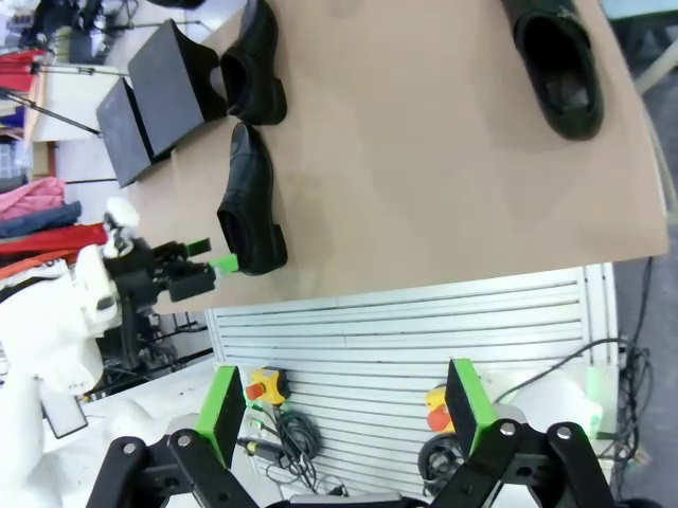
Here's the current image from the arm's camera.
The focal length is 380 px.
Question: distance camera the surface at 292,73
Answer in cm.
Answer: The surface at 292,73 appears at a camera distance of 59.8 cm.

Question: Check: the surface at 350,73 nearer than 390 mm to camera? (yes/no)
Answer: no

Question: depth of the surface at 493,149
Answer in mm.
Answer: The z-distance from the camera to the surface at 493,149 is 434 mm.

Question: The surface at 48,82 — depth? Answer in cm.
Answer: In camera coordinates, the surface at 48,82 has a depth of 222.3 cm.

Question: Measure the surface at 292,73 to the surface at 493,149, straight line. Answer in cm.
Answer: The vector from the surface at 292,73 to the surface at 493,149 has a length of 36.1 cm.

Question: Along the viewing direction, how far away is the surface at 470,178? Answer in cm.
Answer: Measured from the camera, the surface at 470,178 is 45.8 cm away.

